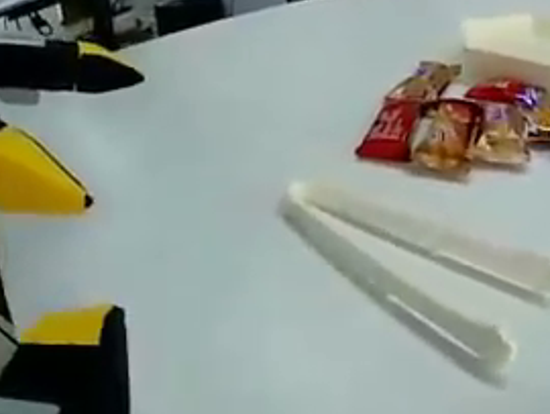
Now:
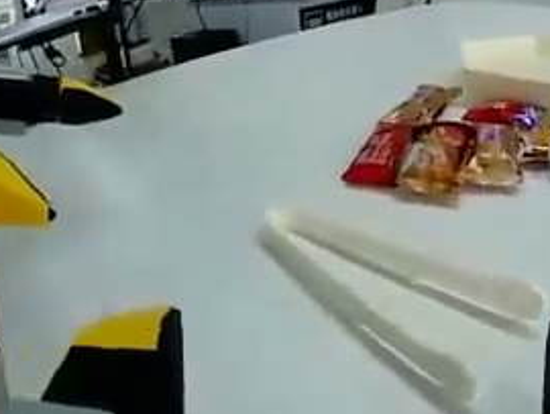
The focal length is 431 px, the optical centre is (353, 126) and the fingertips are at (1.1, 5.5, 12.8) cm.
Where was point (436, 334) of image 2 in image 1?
[464, 304]
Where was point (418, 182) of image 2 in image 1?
[431, 158]
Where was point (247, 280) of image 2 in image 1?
[270, 253]
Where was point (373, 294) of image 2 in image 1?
[398, 266]
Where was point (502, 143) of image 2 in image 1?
[509, 123]
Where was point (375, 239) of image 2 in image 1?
[394, 213]
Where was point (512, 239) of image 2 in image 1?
[522, 215]
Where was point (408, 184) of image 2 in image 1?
[421, 159]
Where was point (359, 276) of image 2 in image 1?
[382, 248]
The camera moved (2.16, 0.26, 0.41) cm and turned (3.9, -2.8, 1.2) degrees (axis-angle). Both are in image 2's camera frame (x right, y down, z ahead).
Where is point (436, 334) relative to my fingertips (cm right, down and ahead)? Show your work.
Match in image 1: (464, 304)
Lens distortion: large, but it mostly cancels out here
Without the rotation = (464, 304) rotated by (-3.9, 2.8, -1.2) degrees = (495, 340)
Shift in x = 495 − 436 = 59 px
Pixels from centre = 495 − 353 = 142 px
Depth = (focal length × move right − pixels from centre × move ahead) ÷ shift = (431 × 2.16 − 142 × 0.41) ÷ 59 = (930.96 − 58.22) ÷ 59 = 872.74 ÷ 59 = 14.8 cm
Right of the camera ≈ 3.2 cm
Down from the camera ≈ 7.9 cm
Offset = (right, down, depth) − fingertips = (3.2, 7.9, 14.8) − (1.1, 5.5, 12.8) = (2.1, 2.4, 2.0) cm
Between the fingers? no
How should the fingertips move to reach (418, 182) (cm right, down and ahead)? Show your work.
Match in image 1: (431, 158)
Lens distortion: small
Without the rotation = (431, 158) rotated by (-3.9, 2.8, -1.2) degrees = (455, 186)
Shift in x = 455 − 418 = 37 px
Pixels from centre = 455 − 353 = 102 px
Depth = (focal length × move right − pixels from centre × move ahead) ÷ shift = (431 × 2.16 − 102 × 0.41) ÷ 37 = (930.96 − 41.82) ÷ 37 = 889.14 ÷ 37 = 24.0 cm
Right of the camera = (x − centre x) × depth ÷ focal length = (418 − 353) × 24.0 ÷ 431 = 3.6 cm
Down from the camera = (y − centre y) × depth ÷ focal length = (182 − 126) × 24.0 ÷ 431 = 3.1 cm
Offset = (right, down, depth) − fingertips = (3.6, 3.1, 24.0) − (1.1, 5.5, 12.8) = (2.5, -2.4, 11.2) cm
Between the fingers? no
